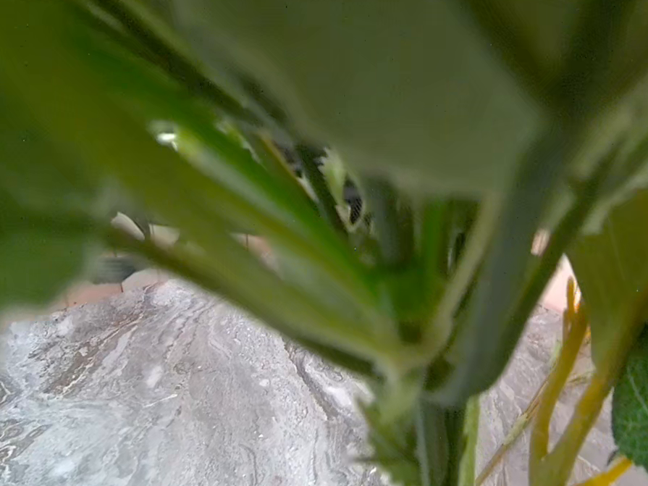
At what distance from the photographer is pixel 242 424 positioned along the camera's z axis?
48.7cm

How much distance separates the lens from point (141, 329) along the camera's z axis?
2.075 feet

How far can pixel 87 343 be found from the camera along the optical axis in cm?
61.4

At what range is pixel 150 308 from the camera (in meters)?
0.674

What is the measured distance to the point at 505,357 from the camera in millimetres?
72

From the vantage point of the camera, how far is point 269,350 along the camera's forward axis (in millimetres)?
586

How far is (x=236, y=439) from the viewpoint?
1.546 feet

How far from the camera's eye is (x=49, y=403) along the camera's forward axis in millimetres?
530

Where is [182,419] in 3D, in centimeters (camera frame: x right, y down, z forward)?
(-12.5, 15.6, 49.9)

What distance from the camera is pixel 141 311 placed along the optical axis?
0.670 meters
